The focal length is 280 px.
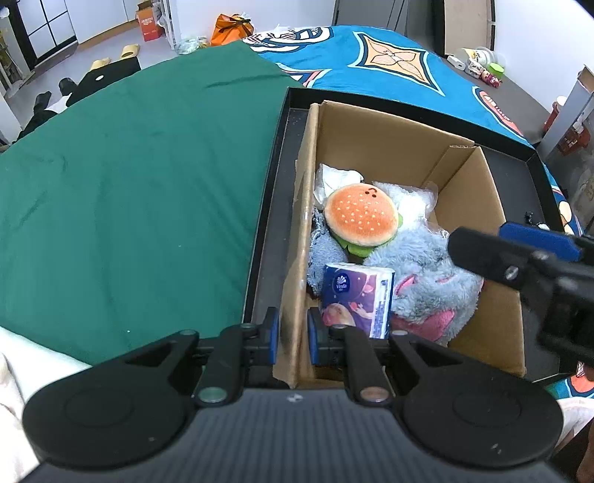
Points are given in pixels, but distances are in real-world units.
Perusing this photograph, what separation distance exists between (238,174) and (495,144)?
1.168 ft

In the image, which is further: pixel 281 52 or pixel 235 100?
pixel 281 52

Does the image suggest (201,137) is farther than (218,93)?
No

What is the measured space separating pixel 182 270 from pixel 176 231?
0.041 metres

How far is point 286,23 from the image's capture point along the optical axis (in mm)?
1088

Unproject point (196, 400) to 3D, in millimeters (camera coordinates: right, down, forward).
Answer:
(-23, 36, 56)

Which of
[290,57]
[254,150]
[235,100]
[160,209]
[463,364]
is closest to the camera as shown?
[463,364]

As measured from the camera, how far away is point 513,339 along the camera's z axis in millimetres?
125

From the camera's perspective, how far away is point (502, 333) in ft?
0.443

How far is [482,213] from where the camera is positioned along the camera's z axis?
175 mm

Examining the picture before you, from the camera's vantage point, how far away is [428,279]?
0.492 feet

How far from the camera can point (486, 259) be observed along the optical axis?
87mm

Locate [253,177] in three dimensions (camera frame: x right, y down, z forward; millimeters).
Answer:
(-41, -71, 271)

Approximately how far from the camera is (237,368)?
71mm

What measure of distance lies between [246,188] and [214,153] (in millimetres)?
64

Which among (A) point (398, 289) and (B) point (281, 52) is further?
(B) point (281, 52)

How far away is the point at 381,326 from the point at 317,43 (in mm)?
501

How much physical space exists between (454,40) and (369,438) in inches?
33.69

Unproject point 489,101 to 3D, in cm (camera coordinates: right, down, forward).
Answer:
(38.9, -29.0, 38.7)

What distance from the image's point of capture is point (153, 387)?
2.24 inches

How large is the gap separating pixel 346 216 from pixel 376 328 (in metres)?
0.079

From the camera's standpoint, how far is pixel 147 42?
4.010 ft

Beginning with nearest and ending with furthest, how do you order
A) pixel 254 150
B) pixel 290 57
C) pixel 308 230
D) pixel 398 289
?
pixel 308 230 < pixel 398 289 < pixel 254 150 < pixel 290 57
